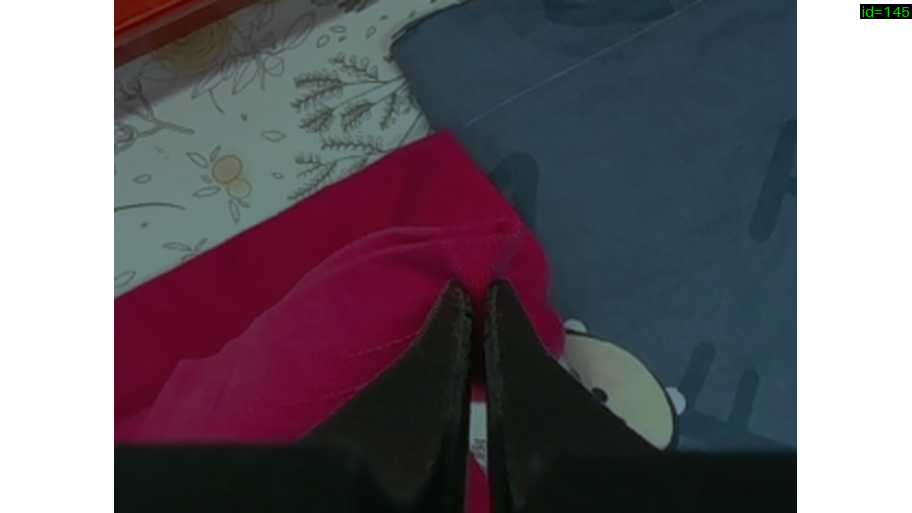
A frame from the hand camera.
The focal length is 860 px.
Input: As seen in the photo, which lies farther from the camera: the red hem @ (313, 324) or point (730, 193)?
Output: point (730, 193)
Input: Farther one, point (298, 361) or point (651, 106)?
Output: point (651, 106)
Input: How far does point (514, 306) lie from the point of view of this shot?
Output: 13.2 cm
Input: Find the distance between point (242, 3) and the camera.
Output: 36.7 cm
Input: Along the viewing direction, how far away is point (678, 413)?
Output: 34.9 cm
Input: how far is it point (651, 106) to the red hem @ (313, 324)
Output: 23.0 cm
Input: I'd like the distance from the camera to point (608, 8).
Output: 36.1 cm
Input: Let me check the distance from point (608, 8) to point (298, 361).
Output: 25.5 cm
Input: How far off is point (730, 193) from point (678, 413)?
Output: 9.3 cm
